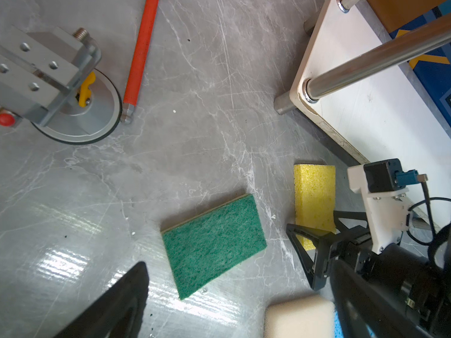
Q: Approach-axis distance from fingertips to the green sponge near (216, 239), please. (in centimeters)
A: ~10.0 cm
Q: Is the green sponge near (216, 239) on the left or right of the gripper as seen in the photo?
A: left
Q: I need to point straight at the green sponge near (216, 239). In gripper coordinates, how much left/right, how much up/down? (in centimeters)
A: left by 2.8 cm / down by 8.9 cm
